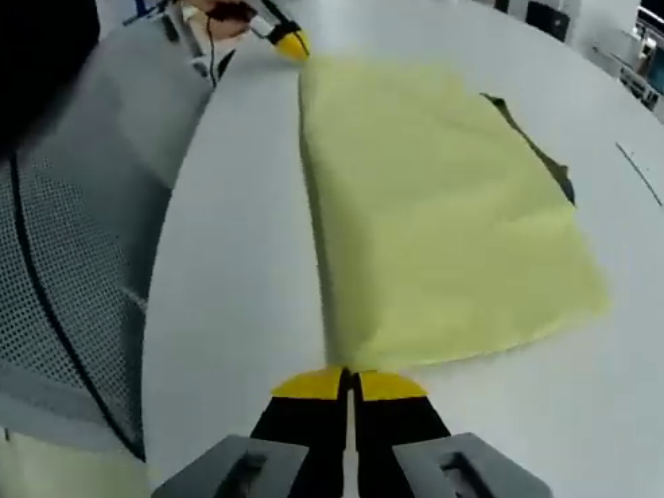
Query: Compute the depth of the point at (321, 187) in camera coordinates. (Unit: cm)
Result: 20.0 centimeters or so.
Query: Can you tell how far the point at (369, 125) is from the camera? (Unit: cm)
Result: Approximately 23.2 centimeters.
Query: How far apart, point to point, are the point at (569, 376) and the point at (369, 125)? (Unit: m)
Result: The distance is about 0.247 meters.
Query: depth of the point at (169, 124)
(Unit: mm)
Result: I'd say 289 millimeters.
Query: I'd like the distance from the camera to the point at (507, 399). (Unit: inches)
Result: I'd estimate 4.6 inches.
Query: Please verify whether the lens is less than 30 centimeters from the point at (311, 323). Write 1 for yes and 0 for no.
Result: 1
